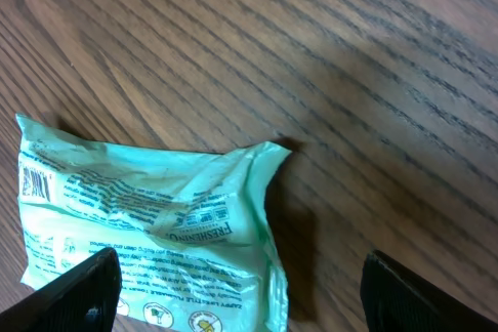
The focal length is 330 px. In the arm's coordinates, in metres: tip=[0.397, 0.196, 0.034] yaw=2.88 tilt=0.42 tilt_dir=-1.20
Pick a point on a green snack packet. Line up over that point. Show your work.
Green snack packet: pixel (167, 205)
Going straight down, the gripper lands at: (248, 250)
Offset right in the picture ≈ -0.031 m
Offset up in the picture ≈ 0.010 m
Picture right, in the arm's axes = (cos(yaw), sin(yaw)) = (cos(2.88), sin(2.88)) = (-0.966, 0.259)
Picture up, in the arm's axes = (-sin(yaw), cos(yaw)) = (-0.259, -0.966)
Move = offset right * picture right + offset up * picture up = -0.031 * (-0.966, 0.259) + 0.010 * (-0.259, -0.966) = (0.027, -0.018) m
New position = tip + move = (0.397, 0.196) + (0.027, -0.018) = (0.424, 0.178) m
Distance to move = sqrt(0.027^2 + (-0.018)^2) = 0.032 m
Lined up to begin with (within 0.02 m)? 0.032 >= 0.02, so no
